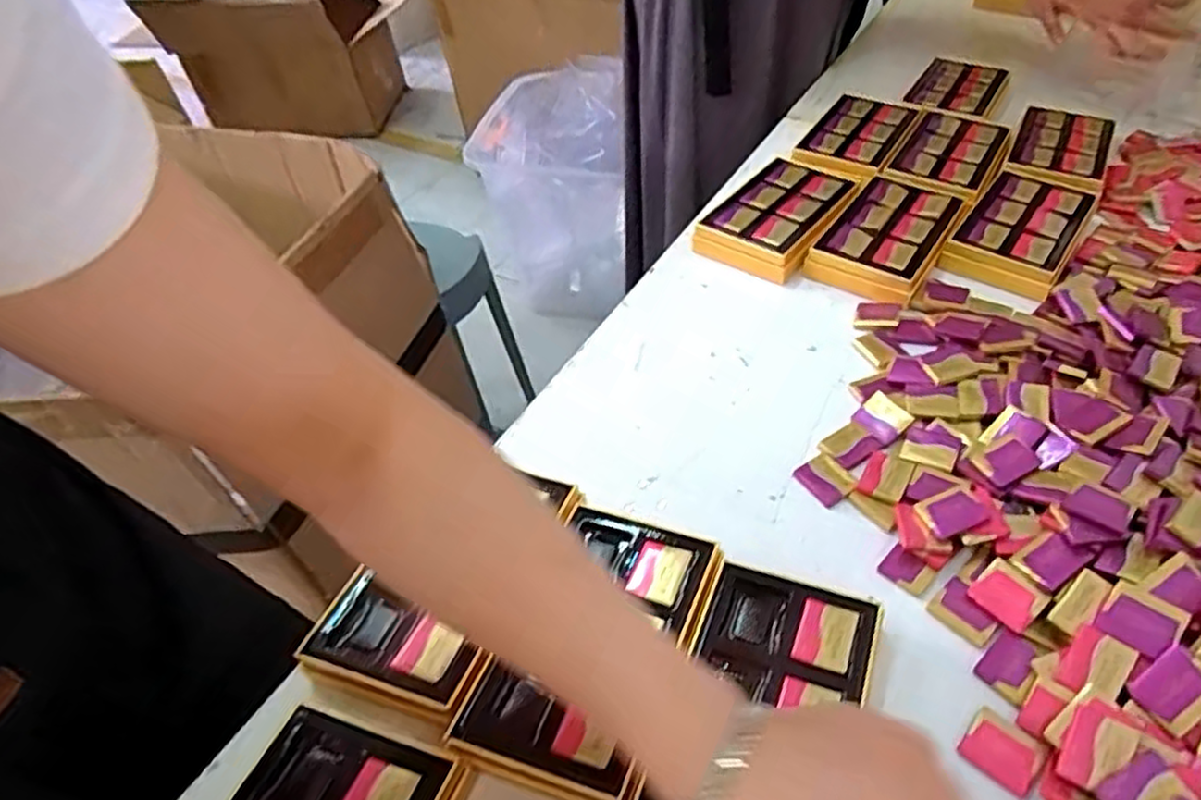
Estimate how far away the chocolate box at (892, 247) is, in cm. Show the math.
Endpoints: (914, 184), (852, 294)
Real span: about 12.3 cm
Span in pixels = sqrt((914 - 852)^2 + (294 - 184)^2) = 126 px
Focal length: about 730 px
Distance = focal length * real span / span in pixels = 730 * 12.3 / 126 = 71.3 cm
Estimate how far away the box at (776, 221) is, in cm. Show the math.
Endpoints: (692, 249), (863, 181)
Real span: about 18.6 cm
Span in pixels = sqrt((863 - 692)^2 + (249 - 181)^2) = 184 px
Distance = focal length * real span / span in pixels = 730 * 18.6 / 184 = 73.8 cm
